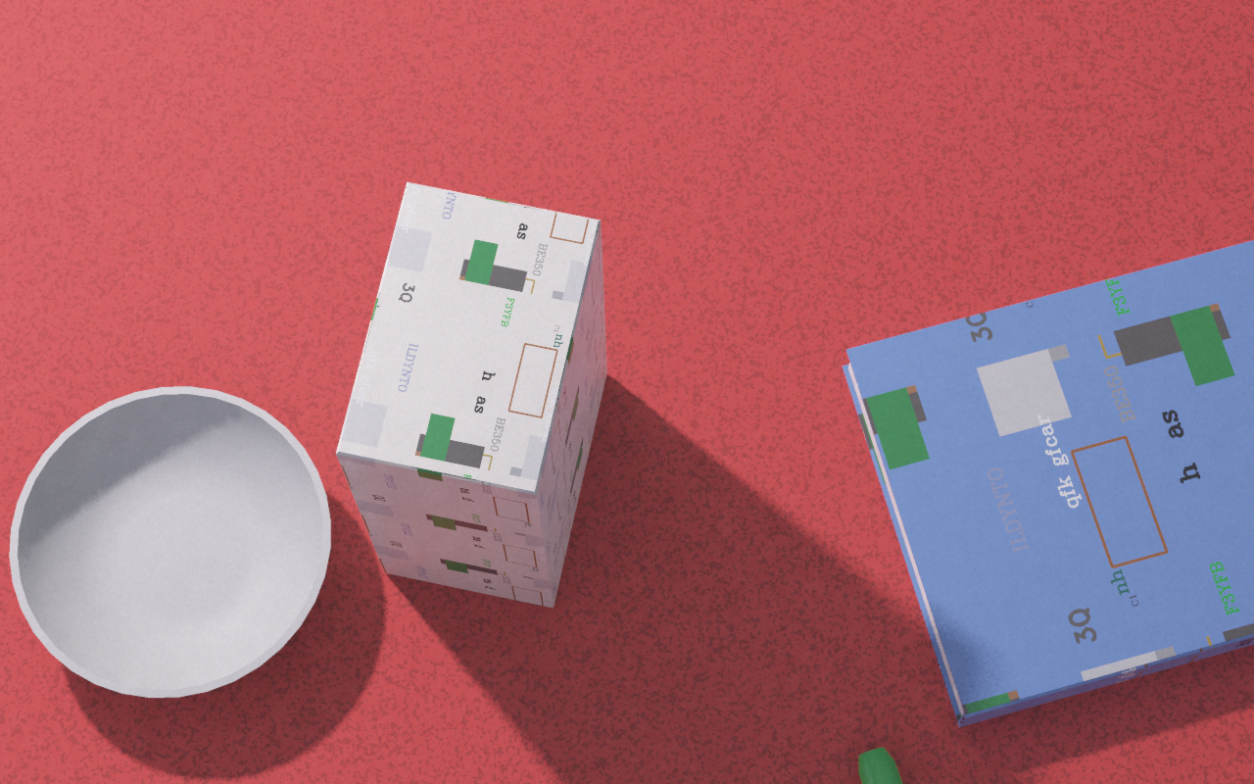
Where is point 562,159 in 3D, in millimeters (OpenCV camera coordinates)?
(-26, -94, 996)

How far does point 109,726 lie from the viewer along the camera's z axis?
36.39 inches

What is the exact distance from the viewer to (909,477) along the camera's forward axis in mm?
931

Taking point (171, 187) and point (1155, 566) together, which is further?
point (171, 187)

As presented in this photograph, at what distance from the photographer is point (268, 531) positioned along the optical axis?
0.94m

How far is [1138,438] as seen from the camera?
3.069 ft

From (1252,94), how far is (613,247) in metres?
0.27

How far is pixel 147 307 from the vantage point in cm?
97.7

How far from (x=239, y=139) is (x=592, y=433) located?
0.19 m

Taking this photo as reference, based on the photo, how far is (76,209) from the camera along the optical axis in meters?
0.99

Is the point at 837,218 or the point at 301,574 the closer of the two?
the point at 301,574

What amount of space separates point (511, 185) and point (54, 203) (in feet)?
0.61

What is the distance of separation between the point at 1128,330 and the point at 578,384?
232 mm

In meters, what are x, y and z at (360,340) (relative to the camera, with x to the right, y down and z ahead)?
(-0.106, -0.020, 0.972)

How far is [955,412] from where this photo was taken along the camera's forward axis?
93.9 centimetres

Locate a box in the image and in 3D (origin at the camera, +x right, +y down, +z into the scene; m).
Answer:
(478, 393), at (-0.048, 0.000, 0.796)

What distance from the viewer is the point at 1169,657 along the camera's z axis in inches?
35.79
